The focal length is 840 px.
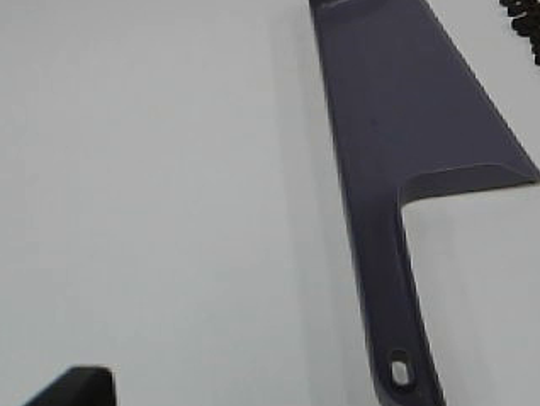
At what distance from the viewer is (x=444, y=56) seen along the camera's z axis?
54.9cm

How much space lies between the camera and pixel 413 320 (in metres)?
0.421

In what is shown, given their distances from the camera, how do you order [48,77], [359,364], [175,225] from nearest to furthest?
1. [359,364]
2. [175,225]
3. [48,77]

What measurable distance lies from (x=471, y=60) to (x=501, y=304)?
0.647 feet

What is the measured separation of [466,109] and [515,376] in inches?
7.23

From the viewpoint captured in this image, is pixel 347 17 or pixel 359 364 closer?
pixel 359 364

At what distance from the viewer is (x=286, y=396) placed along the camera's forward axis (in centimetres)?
40.6

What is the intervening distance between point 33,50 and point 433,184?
0.997 ft

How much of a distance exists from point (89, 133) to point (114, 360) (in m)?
0.172

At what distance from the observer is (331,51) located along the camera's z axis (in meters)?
0.562

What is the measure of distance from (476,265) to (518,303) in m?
0.031

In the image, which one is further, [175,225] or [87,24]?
[87,24]

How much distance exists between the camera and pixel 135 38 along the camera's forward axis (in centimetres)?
60.4

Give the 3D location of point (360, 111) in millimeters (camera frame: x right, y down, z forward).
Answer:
(57, -58, 523)

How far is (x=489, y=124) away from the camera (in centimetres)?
50.5

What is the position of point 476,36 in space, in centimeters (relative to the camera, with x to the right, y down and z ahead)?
(14.2, -11.5, 57.1)

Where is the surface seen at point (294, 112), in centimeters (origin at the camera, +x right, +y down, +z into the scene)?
(1.6, -5.8, 53.8)

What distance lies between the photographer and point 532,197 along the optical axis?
47.2 cm

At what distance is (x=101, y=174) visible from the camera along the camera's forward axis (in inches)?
20.40

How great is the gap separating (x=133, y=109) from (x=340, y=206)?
160mm

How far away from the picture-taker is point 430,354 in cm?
41.0

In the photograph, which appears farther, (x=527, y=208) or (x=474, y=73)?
(x=474, y=73)

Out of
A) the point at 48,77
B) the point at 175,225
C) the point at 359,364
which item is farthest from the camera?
the point at 48,77
